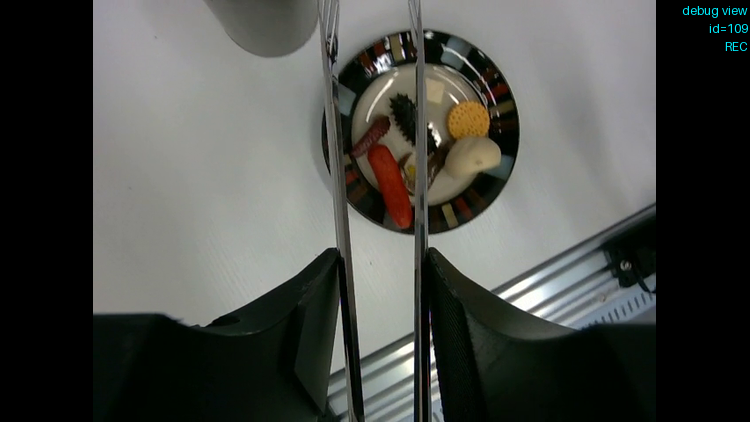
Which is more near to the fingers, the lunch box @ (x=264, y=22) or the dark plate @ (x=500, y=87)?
the lunch box
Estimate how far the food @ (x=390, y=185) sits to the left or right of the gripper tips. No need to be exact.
right by 10 millimeters
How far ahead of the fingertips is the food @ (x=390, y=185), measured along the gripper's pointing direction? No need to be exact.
178 millimeters
